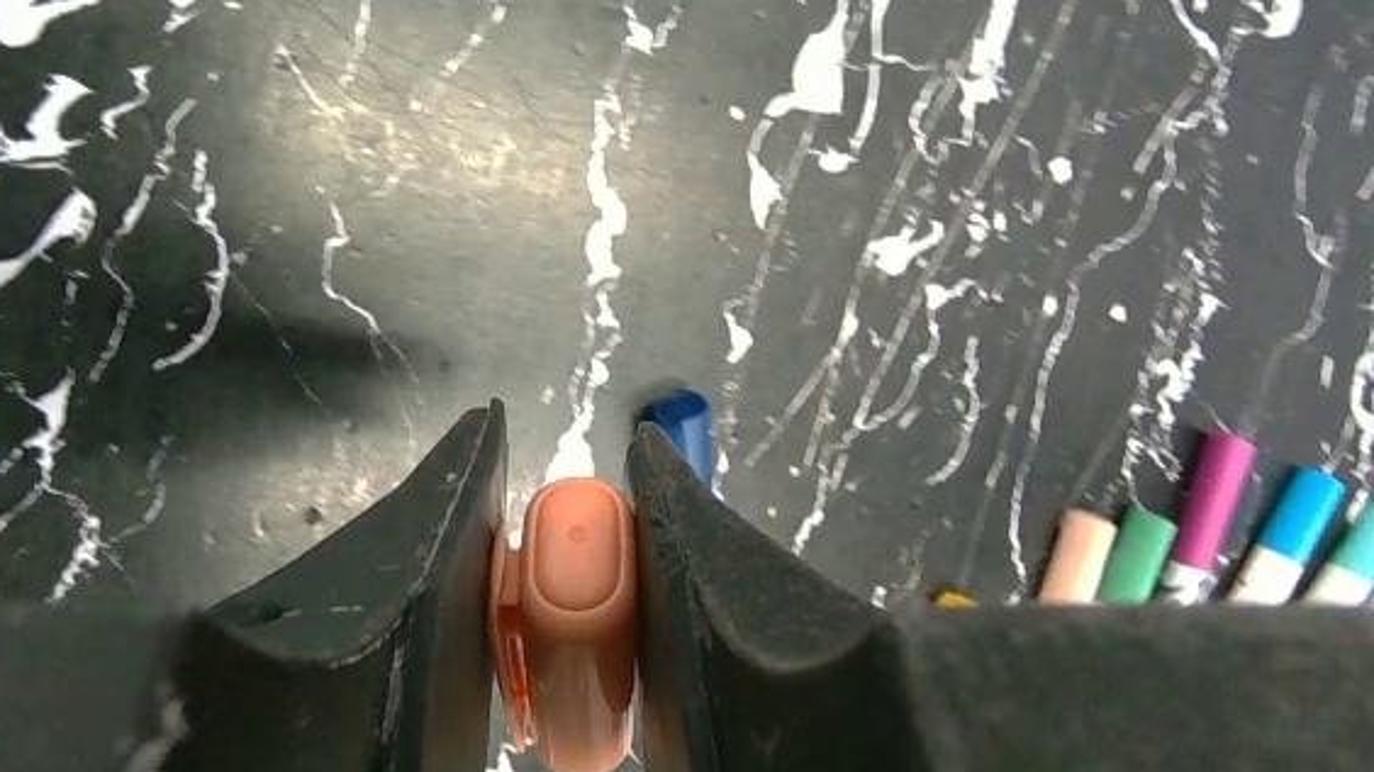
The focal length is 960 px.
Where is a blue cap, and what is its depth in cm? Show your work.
Position in the image: (1302, 519)
Edges: (1283, 554), (1324, 473)
Size in the image = sqrt((1324 - 1283)^2 + (554 - 473)^2) = 91 px
Physical size ≈ 2.9 cm
Distance = focal length * physical size / size in the image = 960 * 2.9 / 91 = 30.6 cm
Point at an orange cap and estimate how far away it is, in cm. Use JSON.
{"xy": [563, 593], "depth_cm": 10.9}
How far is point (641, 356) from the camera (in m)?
0.212
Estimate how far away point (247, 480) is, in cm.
18.5
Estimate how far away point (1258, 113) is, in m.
0.270
